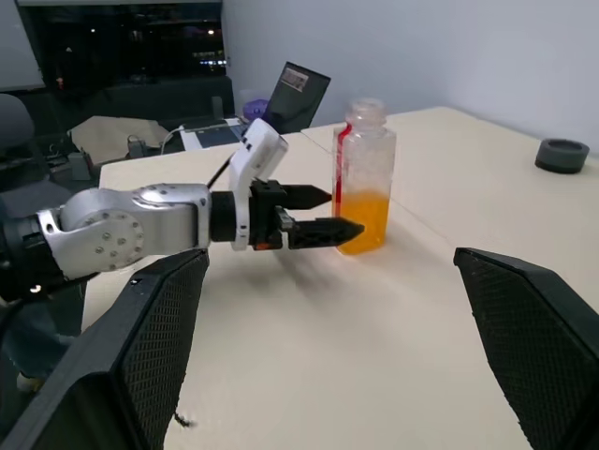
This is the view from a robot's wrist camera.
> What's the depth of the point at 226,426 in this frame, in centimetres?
It's roughly 25.0 cm from the lens.
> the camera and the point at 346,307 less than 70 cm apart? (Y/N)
Y
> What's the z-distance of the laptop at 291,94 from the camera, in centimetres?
116.9 cm or so.
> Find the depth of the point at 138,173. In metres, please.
I'd say 0.626 m.
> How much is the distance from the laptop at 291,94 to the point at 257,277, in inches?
Looks like 36.4 in.
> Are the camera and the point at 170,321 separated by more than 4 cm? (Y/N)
Y
